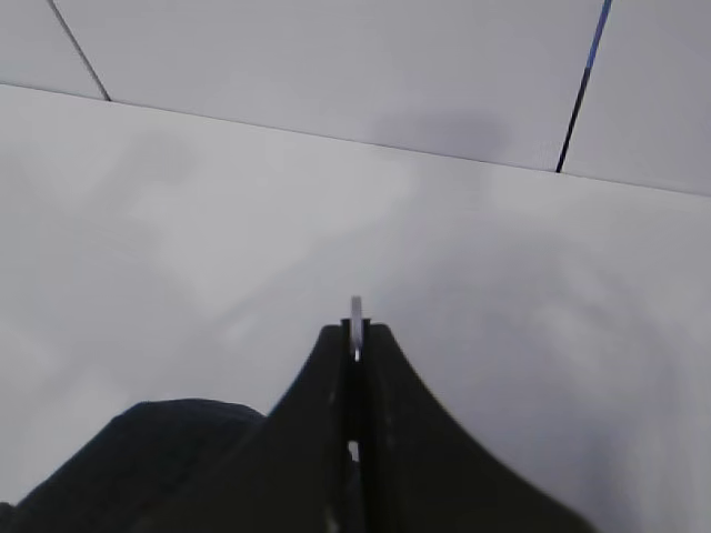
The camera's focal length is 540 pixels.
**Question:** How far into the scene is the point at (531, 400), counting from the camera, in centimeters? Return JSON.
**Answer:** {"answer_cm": 30.5}

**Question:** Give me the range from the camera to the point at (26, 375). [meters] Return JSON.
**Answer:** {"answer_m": 0.349}

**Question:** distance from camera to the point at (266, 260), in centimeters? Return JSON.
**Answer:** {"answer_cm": 37.9}

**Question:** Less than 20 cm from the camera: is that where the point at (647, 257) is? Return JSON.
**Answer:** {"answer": false}

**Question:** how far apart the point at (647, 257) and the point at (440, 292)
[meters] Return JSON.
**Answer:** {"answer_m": 0.132}

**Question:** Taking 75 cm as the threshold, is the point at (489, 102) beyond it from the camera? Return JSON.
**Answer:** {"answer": false}

